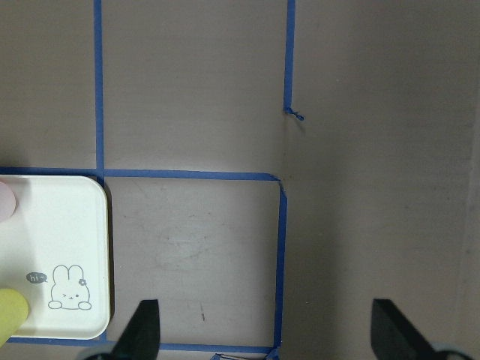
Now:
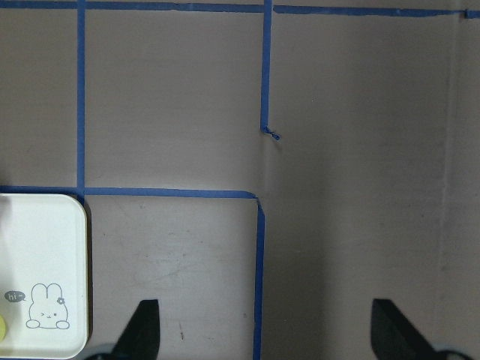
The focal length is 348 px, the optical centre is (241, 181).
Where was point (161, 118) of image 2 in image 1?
[181, 98]
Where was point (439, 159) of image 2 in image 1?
[467, 140]
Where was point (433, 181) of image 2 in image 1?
[461, 164]
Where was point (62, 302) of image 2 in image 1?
[84, 283]
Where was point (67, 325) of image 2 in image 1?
[89, 306]
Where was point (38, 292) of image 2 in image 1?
[60, 274]
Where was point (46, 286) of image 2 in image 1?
[68, 267]
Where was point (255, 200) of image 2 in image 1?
[277, 182]
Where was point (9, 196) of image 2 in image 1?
[28, 178]
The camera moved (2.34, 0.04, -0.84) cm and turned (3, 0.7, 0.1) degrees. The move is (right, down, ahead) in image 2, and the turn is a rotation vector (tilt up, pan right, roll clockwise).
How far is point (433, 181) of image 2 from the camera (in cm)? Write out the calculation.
In image 1: (461, 164)
Lens distortion: small
Without the rotation = (461, 164) rotated by (-3, -0.7, -0.1) degrees = (455, 182)
Parallax in x = 455 − 433 = 22 px
Pixels from centre = 455 − 241 = 214 px
Depth = (focal length × move right − pixels from centre × move ahead) ÷ parallax = (348 × 2.34 − 214 × (-0.84)) ÷ 22 = (814.32 − (-179.76)) ÷ 22 = 994.08 ÷ 22 = 45.2 cm
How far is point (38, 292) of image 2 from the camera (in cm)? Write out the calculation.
In image 1: (60, 274)
Lens distortion: small
Without the rotation = (60, 274) rotated by (-3, -0.7, -0.1) degrees = (52, 295)
Parallax in x = 52 − 38 = 14 px
Pixels from centre = 52 − 241 = -189 px
Depth = (focal length × move right − pixels from centre × move ahead) ÷ parallax = (348 × 2.34 − (-189) × (-0.84)) ÷ 14 = (814.32 − 158.76) ÷ 14 = 655.56 ÷ 14 = 46.8 cm
